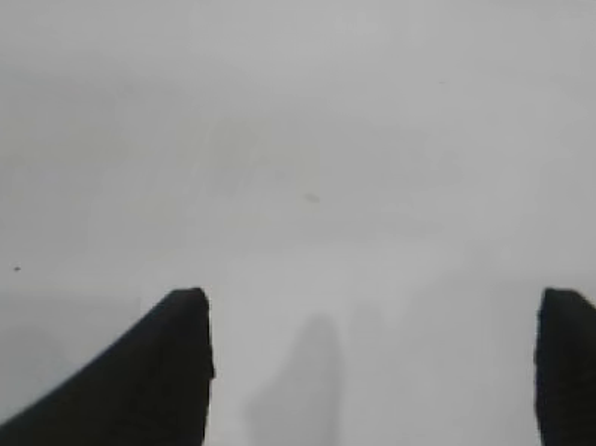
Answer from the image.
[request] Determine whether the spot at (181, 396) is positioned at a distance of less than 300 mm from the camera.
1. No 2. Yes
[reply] 2.
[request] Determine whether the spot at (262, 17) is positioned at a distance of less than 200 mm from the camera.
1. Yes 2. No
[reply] 2.
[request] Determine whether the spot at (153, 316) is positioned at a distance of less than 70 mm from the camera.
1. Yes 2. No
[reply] 2.
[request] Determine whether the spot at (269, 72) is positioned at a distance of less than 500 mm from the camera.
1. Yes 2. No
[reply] 1.
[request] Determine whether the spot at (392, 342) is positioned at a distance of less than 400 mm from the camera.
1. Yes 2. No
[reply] 1.
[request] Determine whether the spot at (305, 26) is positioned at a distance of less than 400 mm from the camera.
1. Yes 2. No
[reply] 1.
